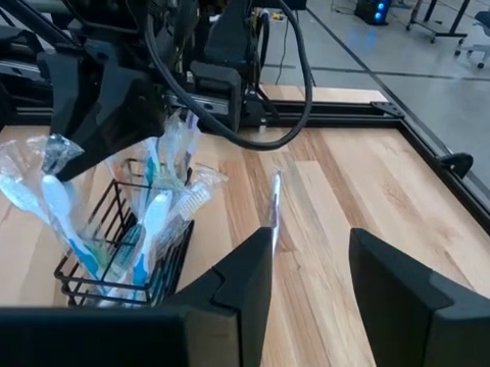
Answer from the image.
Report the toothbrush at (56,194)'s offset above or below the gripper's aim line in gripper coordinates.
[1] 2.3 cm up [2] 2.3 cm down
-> [2] 2.3 cm down
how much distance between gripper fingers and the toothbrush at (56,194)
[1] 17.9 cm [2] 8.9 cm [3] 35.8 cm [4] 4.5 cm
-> [1] 17.9 cm
